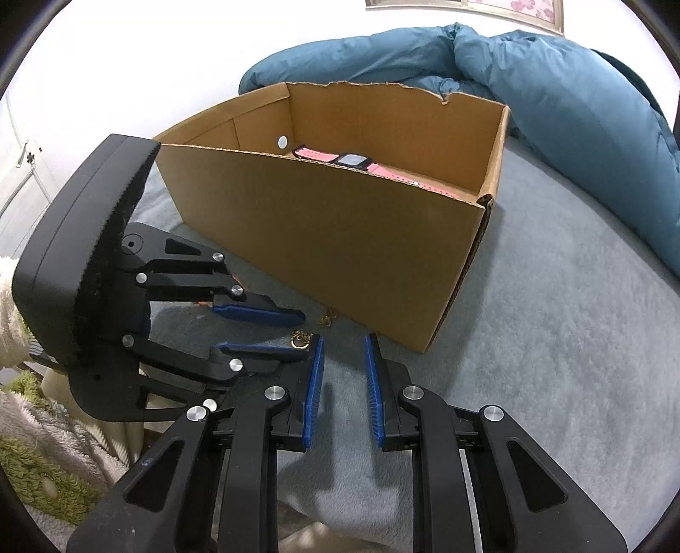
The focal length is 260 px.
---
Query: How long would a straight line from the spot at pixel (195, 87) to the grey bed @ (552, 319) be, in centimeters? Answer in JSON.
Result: {"value_cm": 177.7}
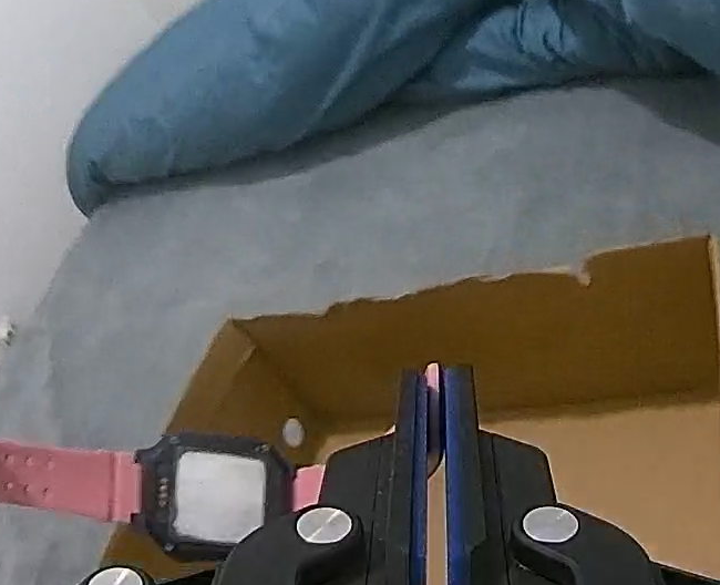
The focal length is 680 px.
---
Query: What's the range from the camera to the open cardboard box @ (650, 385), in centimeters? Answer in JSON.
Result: {"value_cm": 32.6}
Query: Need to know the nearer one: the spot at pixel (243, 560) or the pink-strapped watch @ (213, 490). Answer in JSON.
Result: {"value": "spot at pixel (243, 560)"}
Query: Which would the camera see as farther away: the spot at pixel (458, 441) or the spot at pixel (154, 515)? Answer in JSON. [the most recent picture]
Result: {"value": "spot at pixel (154, 515)"}
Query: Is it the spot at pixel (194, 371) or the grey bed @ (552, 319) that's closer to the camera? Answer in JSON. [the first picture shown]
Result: {"value": "spot at pixel (194, 371)"}
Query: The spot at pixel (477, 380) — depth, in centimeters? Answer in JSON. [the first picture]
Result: {"value_cm": 13.7}
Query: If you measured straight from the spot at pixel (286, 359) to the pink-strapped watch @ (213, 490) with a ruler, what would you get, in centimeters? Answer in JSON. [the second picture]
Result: {"value_cm": 24.3}
